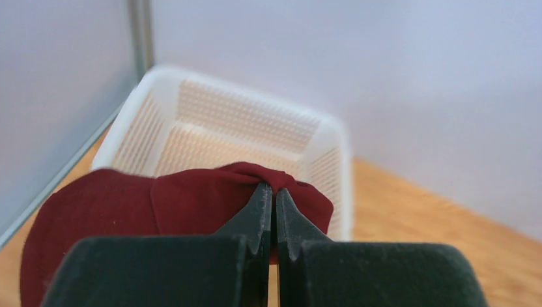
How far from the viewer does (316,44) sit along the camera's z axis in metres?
0.442

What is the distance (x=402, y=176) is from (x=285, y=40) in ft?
1.298

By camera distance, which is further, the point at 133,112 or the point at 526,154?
the point at 526,154

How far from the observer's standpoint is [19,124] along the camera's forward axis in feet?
1.149

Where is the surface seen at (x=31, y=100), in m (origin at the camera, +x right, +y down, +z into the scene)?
(-0.299, -0.067, 0.353)

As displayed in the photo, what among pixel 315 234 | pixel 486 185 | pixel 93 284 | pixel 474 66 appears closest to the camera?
pixel 93 284

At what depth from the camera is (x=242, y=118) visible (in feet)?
1.685

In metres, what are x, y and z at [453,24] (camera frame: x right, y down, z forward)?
(0.239, -0.169, 0.361)

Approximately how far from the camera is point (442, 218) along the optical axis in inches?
23.61

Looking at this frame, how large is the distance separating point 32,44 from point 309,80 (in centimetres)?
38.2

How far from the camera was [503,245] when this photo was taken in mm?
612

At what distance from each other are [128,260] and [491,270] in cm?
75.0

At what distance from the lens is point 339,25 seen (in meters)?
0.409

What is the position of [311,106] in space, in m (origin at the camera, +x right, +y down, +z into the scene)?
(0.078, -0.091, 0.545)

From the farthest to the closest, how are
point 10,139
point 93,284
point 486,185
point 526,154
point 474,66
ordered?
point 486,185 → point 526,154 → point 474,66 → point 10,139 → point 93,284

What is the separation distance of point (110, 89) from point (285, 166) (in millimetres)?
344

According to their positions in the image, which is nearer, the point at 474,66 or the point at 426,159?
the point at 474,66

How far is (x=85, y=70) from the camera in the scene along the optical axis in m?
0.423

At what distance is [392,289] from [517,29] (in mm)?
462

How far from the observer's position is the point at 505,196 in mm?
570

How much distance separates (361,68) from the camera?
44.9 centimetres

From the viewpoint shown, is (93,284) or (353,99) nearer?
(93,284)

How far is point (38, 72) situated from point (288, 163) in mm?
398
